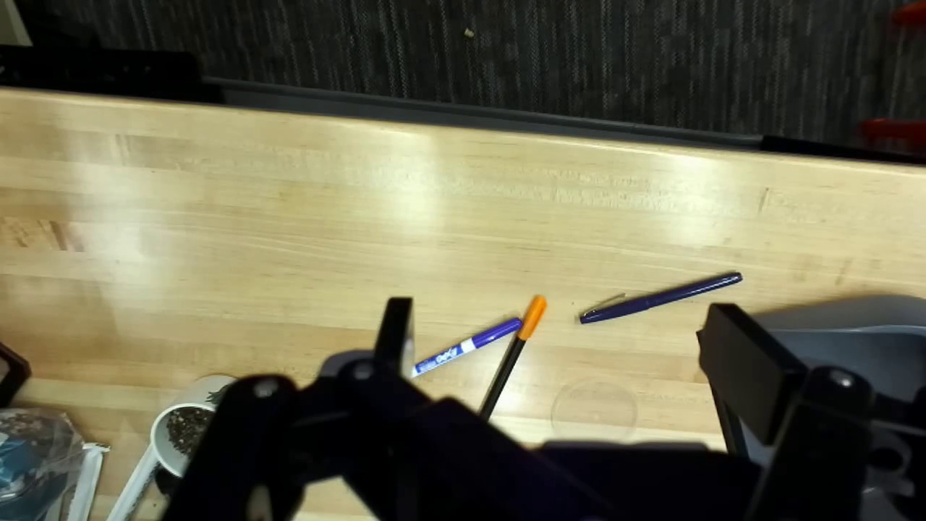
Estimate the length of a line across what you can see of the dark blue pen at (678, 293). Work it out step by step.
Real size ~ 14.2 cm
Endpoints: (579, 320), (742, 277)
Size in pixels = sqrt((742 - 579)**2 + (320 - 277)**2) = 169 px
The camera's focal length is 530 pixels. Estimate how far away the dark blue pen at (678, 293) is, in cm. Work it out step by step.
Distance from the camera = focal length * real size / size in pixels = 530 * 14.2 / 169 = 44.5 cm
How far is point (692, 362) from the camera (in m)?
0.484
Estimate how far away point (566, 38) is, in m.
1.265
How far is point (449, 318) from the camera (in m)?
0.473
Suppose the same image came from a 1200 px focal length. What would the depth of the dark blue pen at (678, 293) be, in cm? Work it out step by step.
Distance from the camera = focal length * real size / size in pixels = 1200 * 14.2 / 169 = 100.8 cm
